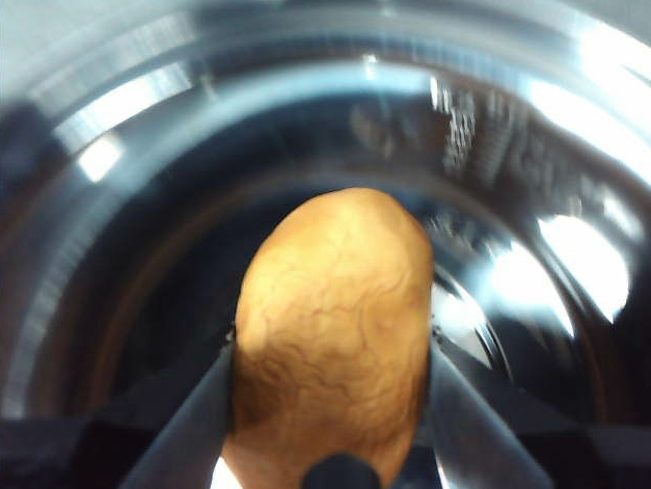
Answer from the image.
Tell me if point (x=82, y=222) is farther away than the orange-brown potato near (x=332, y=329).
Yes
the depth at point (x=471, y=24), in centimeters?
About 12.7 centimeters
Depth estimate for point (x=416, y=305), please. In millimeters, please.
About 106 millimeters
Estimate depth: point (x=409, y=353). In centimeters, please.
About 10.3 centimeters
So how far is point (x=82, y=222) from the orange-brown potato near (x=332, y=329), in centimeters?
About 10.8 centimeters
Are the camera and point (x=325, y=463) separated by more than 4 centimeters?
Yes
